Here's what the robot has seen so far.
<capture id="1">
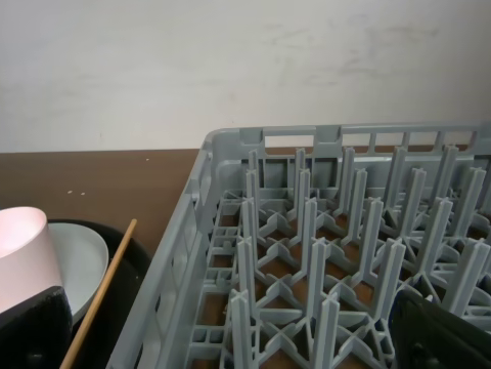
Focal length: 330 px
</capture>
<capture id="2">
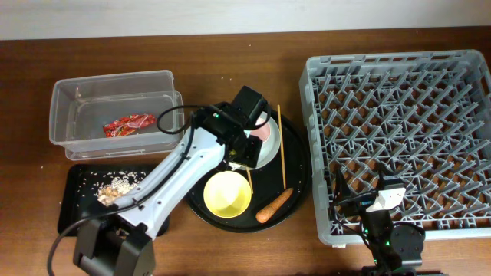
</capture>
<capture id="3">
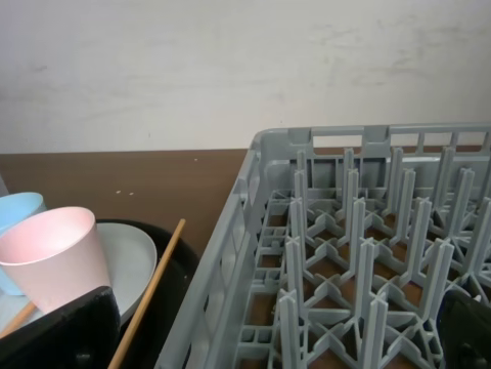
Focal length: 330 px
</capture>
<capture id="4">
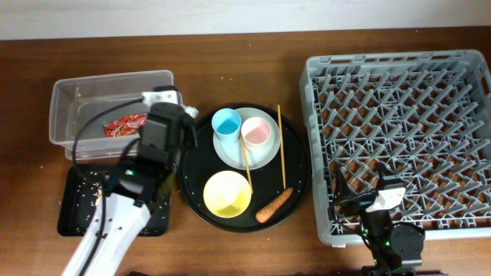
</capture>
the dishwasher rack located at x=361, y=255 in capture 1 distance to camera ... 31.4 centimetres
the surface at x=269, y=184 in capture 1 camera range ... 45.1 centimetres
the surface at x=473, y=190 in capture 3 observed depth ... 39.1 centimetres
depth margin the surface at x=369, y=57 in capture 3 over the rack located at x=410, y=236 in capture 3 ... 24.0 centimetres
